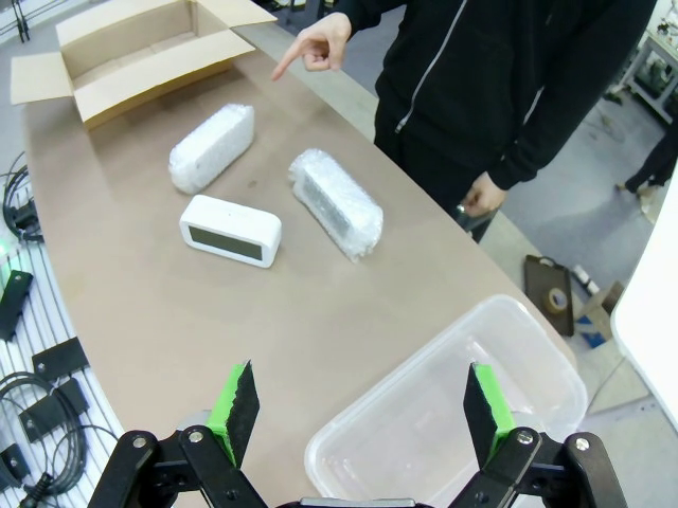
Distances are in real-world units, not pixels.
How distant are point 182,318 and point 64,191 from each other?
35.6cm

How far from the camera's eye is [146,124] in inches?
25.93

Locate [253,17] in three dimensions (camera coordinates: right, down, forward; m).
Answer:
(-0.190, -0.540, 0.720)

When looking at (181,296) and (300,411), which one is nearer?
(300,411)

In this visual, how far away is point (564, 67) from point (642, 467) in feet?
6.319

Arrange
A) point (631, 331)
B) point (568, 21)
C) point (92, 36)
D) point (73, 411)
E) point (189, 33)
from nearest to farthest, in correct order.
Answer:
1. point (568, 21)
2. point (73, 411)
3. point (631, 331)
4. point (92, 36)
5. point (189, 33)

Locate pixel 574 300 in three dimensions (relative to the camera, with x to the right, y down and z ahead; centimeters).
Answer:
(120.3, 19.8, 171.5)

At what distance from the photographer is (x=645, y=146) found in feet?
8.816

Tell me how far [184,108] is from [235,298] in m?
0.433

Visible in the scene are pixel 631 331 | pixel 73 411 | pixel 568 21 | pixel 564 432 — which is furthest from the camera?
pixel 631 331

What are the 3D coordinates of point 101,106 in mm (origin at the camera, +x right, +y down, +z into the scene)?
(-400, -260, 522)

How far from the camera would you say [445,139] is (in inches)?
28.03

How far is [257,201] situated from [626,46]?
2.165 ft

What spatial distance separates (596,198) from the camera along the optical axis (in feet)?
7.022

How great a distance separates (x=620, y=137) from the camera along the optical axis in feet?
8.638

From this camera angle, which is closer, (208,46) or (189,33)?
(208,46)

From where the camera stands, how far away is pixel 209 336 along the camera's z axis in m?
0.488

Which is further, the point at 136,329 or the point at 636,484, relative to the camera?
the point at 636,484

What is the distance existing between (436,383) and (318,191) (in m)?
0.319

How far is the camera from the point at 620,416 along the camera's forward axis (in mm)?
747

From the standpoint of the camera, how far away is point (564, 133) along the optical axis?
60.0cm

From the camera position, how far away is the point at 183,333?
19.01 inches

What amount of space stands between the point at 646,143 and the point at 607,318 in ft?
8.409
